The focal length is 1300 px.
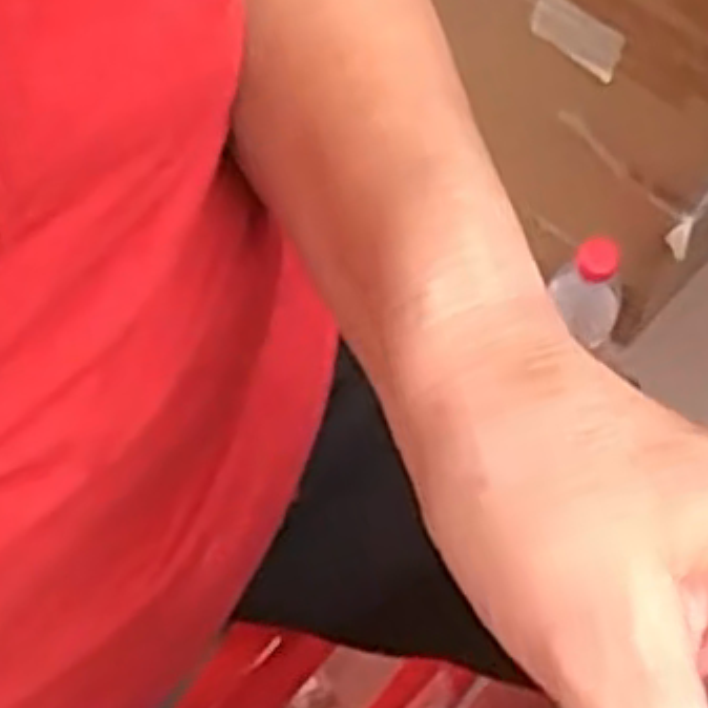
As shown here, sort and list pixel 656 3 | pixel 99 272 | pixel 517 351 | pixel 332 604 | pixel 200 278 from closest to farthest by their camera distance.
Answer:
pixel 517 351 < pixel 99 272 < pixel 200 278 < pixel 332 604 < pixel 656 3

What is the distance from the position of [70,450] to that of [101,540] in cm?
4.0

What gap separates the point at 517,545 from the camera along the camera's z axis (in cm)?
21.8

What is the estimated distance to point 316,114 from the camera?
31.1cm

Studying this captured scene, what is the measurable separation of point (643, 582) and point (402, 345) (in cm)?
7.1

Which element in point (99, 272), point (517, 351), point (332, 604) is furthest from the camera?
point (332, 604)

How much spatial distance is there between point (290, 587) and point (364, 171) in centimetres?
32.3

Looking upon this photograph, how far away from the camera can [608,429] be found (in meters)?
0.23

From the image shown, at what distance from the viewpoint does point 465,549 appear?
231 millimetres

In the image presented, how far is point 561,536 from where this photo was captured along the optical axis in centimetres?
21.7

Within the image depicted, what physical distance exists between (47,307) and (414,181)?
9.8cm

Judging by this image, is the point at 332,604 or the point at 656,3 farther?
the point at 656,3

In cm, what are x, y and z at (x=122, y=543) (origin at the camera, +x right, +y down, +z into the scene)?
(-6.3, 5.2, 37.4)

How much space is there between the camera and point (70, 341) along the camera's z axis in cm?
32.6

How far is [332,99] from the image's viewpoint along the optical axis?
12.08 inches

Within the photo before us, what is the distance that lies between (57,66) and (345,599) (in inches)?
13.64

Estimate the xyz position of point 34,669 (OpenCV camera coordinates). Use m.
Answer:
(-0.086, 0.085, 0.372)

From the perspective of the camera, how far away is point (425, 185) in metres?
0.28

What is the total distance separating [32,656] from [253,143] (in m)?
0.15

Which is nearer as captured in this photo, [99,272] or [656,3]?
[99,272]

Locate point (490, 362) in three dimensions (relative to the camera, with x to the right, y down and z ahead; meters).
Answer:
(0.025, 0.002, 0.238)

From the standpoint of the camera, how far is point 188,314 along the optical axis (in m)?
0.36
